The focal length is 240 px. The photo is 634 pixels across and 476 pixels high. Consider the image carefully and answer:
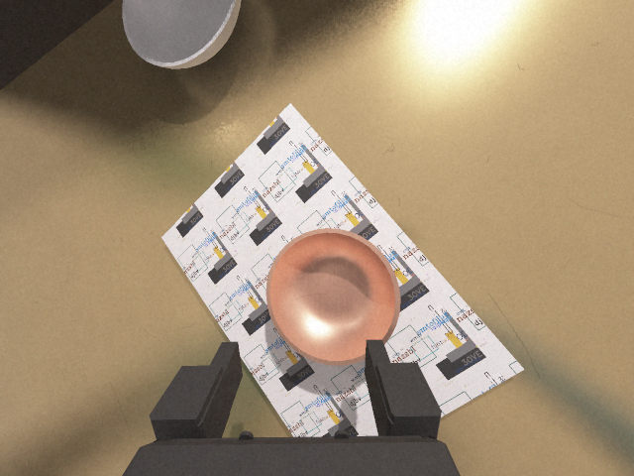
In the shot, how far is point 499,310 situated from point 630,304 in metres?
0.07

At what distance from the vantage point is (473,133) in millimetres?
169

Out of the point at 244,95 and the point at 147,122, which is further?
the point at 147,122

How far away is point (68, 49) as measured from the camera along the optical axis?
274mm

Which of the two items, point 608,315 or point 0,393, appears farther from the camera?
point 0,393

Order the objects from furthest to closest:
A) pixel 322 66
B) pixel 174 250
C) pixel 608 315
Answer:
pixel 174 250 → pixel 322 66 → pixel 608 315

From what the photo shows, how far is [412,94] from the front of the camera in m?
0.18

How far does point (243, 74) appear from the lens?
21.6 centimetres

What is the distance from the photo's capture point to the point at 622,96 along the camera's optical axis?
0.15 m

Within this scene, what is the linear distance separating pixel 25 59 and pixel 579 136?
2.541ft

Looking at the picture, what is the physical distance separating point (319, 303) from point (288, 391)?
0.257ft

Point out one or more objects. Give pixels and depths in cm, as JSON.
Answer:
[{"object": "book", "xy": [288, 205], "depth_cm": 19.6}, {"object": "bowl", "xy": [332, 296], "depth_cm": 18.2}]

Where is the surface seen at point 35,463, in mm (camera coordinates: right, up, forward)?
(-339, -271, 292)

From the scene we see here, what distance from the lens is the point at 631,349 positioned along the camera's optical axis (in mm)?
147

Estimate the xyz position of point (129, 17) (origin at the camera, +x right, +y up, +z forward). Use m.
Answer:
(-0.166, 0.195, 0.215)

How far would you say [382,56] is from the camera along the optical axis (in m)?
0.18

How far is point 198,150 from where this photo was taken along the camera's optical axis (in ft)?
0.75

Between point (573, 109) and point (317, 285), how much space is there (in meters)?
0.20
